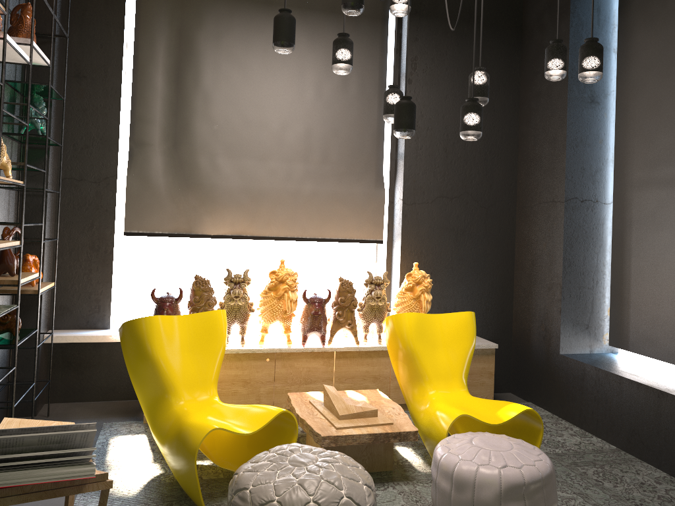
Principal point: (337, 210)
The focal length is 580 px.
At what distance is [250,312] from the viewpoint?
14.1 feet

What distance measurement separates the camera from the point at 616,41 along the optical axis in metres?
4.79

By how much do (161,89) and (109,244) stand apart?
4.30ft

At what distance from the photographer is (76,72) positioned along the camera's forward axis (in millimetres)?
4541

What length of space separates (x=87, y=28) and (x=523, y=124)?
3.76m

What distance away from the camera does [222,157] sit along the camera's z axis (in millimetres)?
4818

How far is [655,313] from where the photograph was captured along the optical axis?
4.25 m

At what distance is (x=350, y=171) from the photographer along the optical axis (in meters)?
5.12

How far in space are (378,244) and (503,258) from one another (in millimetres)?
1135

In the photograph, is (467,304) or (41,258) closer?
(41,258)

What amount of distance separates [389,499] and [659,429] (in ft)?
5.98

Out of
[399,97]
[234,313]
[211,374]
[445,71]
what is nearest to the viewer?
[399,97]

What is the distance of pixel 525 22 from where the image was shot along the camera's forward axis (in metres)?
5.29

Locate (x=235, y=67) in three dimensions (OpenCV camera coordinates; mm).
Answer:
(-849, -1194, 4858)

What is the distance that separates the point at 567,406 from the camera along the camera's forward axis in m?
4.50

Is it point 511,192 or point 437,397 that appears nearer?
point 437,397

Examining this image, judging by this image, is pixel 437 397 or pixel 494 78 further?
pixel 494 78

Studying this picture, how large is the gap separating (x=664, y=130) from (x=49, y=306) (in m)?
4.77

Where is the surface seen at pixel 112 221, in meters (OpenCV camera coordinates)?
(-1.77, 0.09, 4.59)

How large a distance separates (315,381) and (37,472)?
272cm

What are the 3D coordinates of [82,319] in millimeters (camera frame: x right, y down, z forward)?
(-1984, 848, 4528)

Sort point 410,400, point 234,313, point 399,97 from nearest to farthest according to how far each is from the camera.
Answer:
point 399,97 < point 410,400 < point 234,313

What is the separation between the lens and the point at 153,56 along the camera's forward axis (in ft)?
15.4
